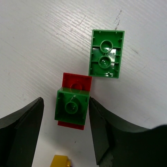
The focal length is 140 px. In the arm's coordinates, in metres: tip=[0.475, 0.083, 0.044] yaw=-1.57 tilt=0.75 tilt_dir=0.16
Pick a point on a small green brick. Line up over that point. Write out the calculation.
Small green brick: at (71, 106)
Spot straight below the gripper: (65, 100)
Gap right in the picture ≈ 0.007 m
Gap up in the picture ≈ -0.004 m
Picture right, in the arm's axes = (cos(yaw), sin(yaw)) = (cos(-1.57), sin(-1.57)) = (0.001, -1.000)
Picture up, in the arm's axes = (-sin(yaw), cos(yaw)) = (1.000, 0.001)
Move = gap right * picture right + gap up * picture up = 0.007 * (0.001, -1.000) + (-0.004) * (1.000, 0.001) = (-0.004, -0.007) m
Target = tip + move = (0.475, 0.083) + (-0.004, -0.007) = (0.471, 0.076) m
Distance to move = sqrt((-0.004)^2 + (-0.007)^2) = 0.008 m
Lined up before moving (within 0.02 m)? 0.008 < 0.02, so yes
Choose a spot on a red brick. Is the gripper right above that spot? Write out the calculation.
Red brick: at (77, 83)
Spot straight below the gripper: (65, 100)
Gap right in the picture ≈ 0.011 m
Gap up in the picture ≈ 0.018 m
Picture right, in the arm's axes = (cos(yaw), sin(yaw)) = (cos(-1.57), sin(-1.57)) = (0.001, -1.000)
Picture up, in the arm's axes = (-sin(yaw), cos(yaw)) = (1.000, 0.001)
Move = gap right * picture right + gap up * picture up = 0.011 * (0.001, -1.000) + 0.018 * (1.000, 0.001) = (0.018, -0.011) m
Target = tip + move = (0.475, 0.083) + (0.018, -0.011) = (0.493, 0.072) m
Distance to move = sqrt(0.018^2 + (-0.011)^2) = 0.021 m
Lined up (within 0.02 m)? 0.021 >= 0.02, so no
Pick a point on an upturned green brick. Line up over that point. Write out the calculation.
Upturned green brick: at (106, 53)
Spot straight below the gripper: (65, 100)
Gap right in the picture ≈ 0.042 m
Gap up in the picture ≈ 0.052 m
Picture right, in the arm's axes = (cos(yaw), sin(yaw)) = (cos(-1.57), sin(-1.57)) = (0.001, -1.000)
Picture up, in the arm's axes = (-sin(yaw), cos(yaw)) = (1.000, 0.001)
Move = gap right * picture right + gap up * picture up = 0.042 * (0.001, -1.000) + 0.052 * (1.000, 0.001) = (0.052, -0.042) m
Target = tip + move = (0.475, 0.083) + (0.052, -0.042) = (0.527, 0.041) m
Distance to move = sqrt(0.052^2 + (-0.042)^2) = 0.067 m
Lined up before moving (within 0.02 m)? 0.067 >= 0.02, so no
